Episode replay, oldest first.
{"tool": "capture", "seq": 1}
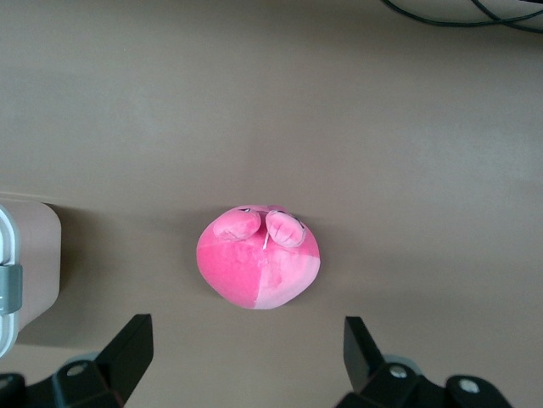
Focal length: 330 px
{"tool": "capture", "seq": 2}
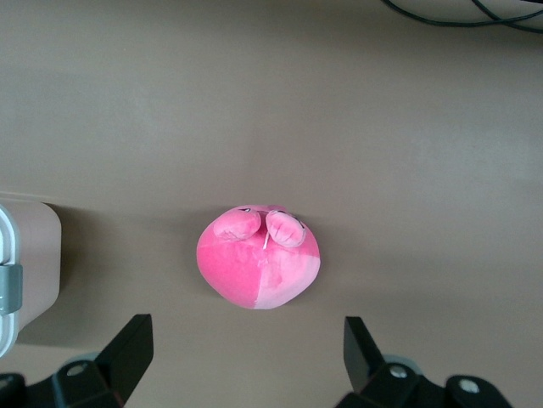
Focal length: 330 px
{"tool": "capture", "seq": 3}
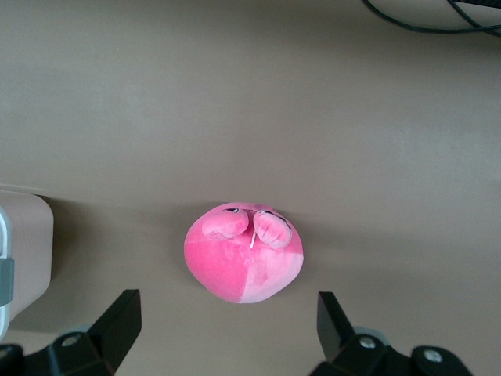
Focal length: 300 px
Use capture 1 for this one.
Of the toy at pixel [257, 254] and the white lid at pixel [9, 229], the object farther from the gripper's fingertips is the white lid.
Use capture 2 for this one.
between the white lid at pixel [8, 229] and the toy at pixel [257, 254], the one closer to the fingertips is the toy.
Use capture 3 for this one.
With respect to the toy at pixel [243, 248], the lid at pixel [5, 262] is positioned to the left in the frame.
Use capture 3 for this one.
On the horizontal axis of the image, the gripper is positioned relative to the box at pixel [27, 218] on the right.
